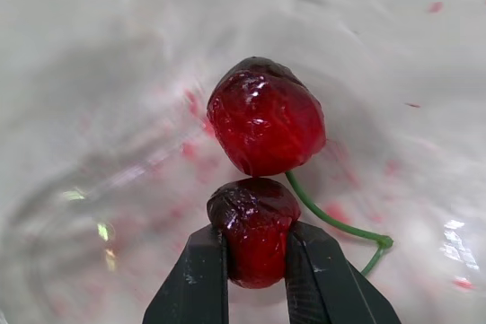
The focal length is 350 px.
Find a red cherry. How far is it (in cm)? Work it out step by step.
Position in the image: (253, 211)
Edges: (242, 179), (277, 281)
Size in the image = sqrt((277 - 242)**2 + (281 - 179)**2) = 108 px
Actual size ~ 2.9 cm
Depth = focal length * actual size / size in the image = 350 * 2.9 / 108 = 9.4 cm
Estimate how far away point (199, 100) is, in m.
0.108
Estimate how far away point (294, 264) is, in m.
0.083
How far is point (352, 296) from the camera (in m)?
0.066
